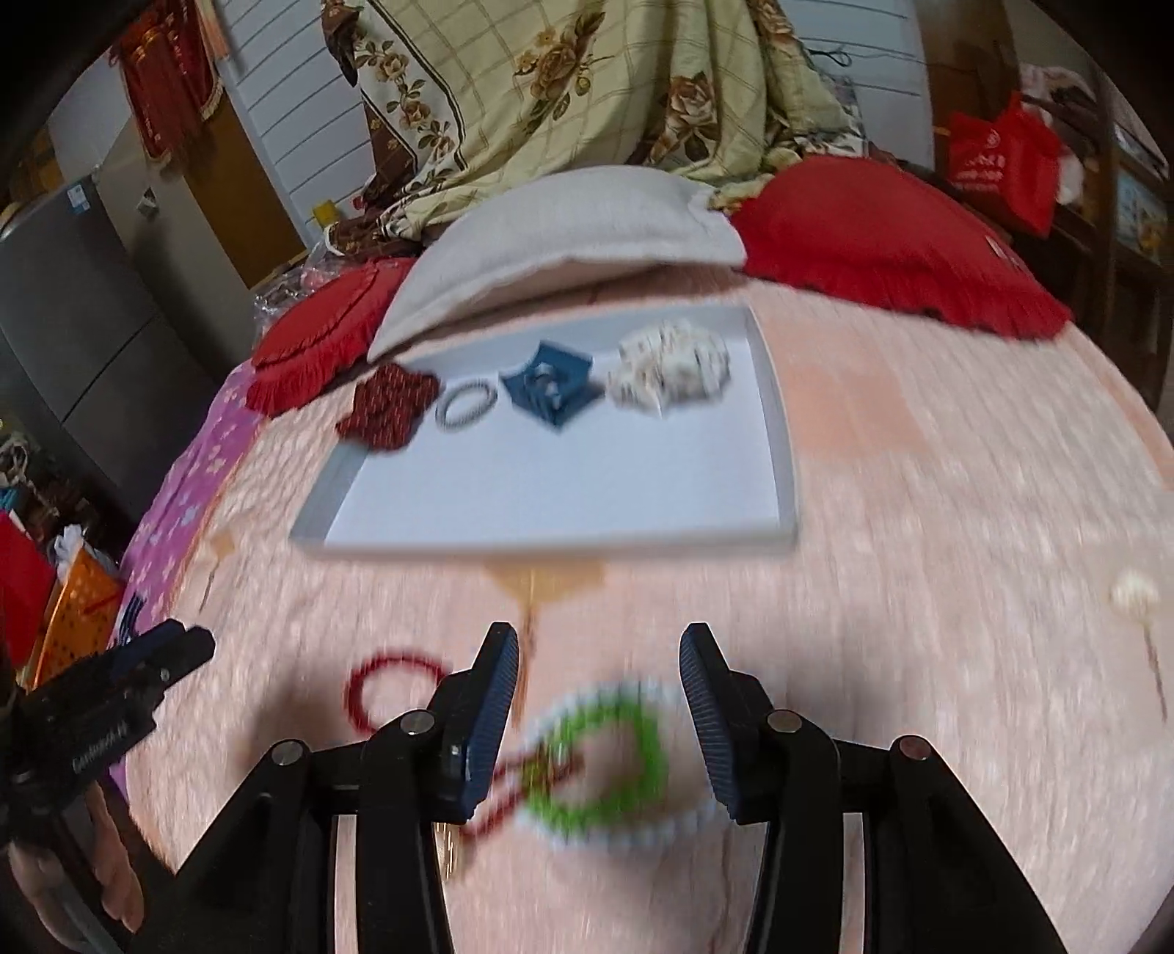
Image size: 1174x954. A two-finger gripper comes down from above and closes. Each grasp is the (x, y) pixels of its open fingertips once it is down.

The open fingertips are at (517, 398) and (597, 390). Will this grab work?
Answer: No

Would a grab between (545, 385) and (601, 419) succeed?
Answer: No

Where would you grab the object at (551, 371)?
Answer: [[515, 426], [604, 369]]

